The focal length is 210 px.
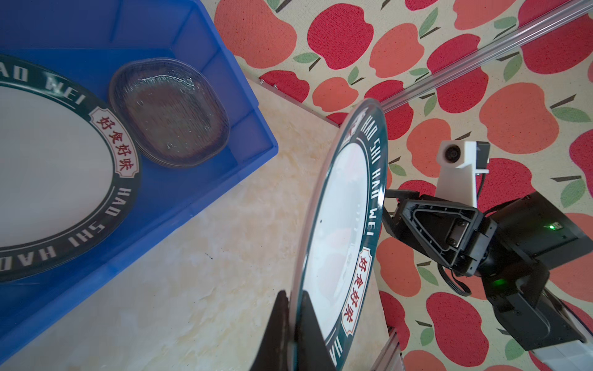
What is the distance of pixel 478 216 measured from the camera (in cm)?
21.3

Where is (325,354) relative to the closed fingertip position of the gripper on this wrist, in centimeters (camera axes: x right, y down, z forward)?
(1.1, -0.4, -3.4)

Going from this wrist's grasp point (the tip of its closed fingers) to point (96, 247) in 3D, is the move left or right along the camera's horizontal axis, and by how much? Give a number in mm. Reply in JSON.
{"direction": "left", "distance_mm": 205}

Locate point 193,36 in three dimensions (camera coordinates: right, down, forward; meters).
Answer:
(-0.153, -0.209, 0.321)

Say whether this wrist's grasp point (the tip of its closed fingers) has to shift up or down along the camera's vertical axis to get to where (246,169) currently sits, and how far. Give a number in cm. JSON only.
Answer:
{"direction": "up", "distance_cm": 6.7}

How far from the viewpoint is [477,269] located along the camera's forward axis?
0.881 ft

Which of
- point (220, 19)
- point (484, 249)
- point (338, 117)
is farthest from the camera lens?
point (338, 117)

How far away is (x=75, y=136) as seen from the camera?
8.49 inches

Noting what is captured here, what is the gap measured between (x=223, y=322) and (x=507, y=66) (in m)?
0.917

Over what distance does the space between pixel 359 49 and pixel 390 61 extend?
0.411 feet

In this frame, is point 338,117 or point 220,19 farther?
point 338,117

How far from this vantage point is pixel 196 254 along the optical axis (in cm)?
30.0

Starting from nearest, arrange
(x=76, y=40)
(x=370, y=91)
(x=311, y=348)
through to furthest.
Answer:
(x=311, y=348)
(x=76, y=40)
(x=370, y=91)

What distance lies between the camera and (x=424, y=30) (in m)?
0.526

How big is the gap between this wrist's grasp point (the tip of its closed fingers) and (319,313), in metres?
0.063

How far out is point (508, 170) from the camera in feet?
1.881

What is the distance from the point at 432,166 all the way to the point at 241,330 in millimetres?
710

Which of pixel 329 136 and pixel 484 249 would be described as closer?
pixel 484 249

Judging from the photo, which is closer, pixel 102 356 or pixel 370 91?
pixel 102 356

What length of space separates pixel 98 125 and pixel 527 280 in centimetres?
51.8

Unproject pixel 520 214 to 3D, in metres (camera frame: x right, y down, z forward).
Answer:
(0.271, 0.037, 0.246)

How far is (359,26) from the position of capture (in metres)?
0.482

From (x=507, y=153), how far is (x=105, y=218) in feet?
2.876

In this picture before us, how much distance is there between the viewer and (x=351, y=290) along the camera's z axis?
188 millimetres

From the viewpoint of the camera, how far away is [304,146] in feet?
1.961

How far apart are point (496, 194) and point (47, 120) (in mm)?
908

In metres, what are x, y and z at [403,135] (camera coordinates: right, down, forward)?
(0.405, -0.156, 0.753)
